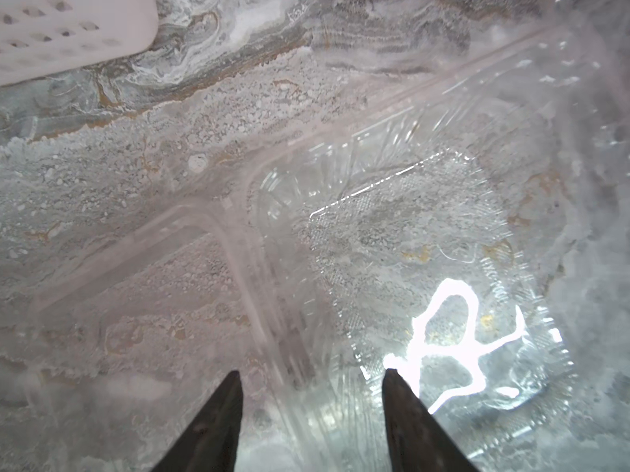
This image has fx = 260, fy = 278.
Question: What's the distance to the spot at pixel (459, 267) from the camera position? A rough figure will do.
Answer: 140 mm

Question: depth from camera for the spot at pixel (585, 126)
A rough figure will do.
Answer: 142 mm

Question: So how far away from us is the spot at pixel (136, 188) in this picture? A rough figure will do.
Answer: 143 mm

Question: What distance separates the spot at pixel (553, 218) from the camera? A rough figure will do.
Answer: 140 mm

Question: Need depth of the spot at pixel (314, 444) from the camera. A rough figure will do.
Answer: 136 mm

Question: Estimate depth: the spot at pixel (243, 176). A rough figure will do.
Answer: 143 mm

